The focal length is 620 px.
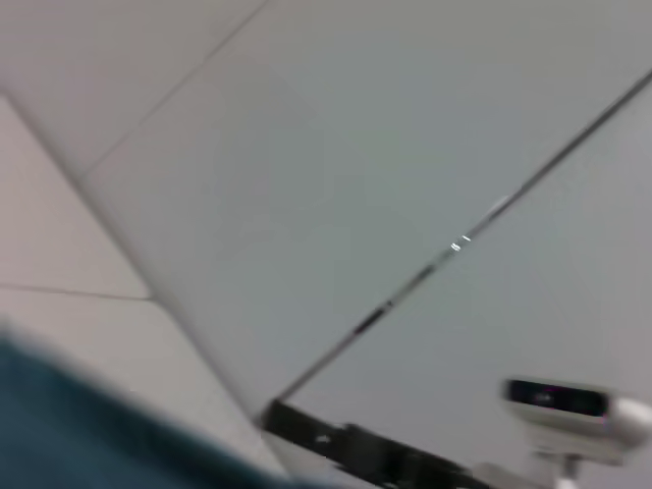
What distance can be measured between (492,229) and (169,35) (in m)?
0.474

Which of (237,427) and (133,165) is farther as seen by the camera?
(133,165)

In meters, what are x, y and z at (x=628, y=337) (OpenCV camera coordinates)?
(0.322, 0.093, 0.656)

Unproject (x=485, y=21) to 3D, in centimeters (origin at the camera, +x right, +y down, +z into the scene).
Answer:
(19.1, -26.2, 72.2)

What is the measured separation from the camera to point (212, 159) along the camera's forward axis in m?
0.779

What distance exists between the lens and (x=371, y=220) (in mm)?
728

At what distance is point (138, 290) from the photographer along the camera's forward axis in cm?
74.0

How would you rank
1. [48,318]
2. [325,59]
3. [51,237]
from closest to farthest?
[48,318]
[51,237]
[325,59]

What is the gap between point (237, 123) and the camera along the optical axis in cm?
77.5

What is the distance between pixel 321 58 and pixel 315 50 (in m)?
0.013

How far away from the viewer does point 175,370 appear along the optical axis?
0.660 m

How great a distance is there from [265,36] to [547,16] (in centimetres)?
33.2

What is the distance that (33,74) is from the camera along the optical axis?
0.838 m

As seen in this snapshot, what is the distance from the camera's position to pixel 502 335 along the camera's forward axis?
2.237 ft

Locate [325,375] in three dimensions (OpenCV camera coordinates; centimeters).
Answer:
(0.7, 14.7, 72.0)

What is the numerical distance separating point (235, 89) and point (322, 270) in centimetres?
25.4

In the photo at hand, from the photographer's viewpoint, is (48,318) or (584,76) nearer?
(48,318)

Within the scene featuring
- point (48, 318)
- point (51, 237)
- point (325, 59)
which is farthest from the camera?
point (325, 59)

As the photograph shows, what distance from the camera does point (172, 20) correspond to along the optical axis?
31.65 inches

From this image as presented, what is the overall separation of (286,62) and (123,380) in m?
0.428

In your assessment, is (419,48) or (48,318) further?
(419,48)

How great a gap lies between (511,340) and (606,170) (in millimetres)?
211

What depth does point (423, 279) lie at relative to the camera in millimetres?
707
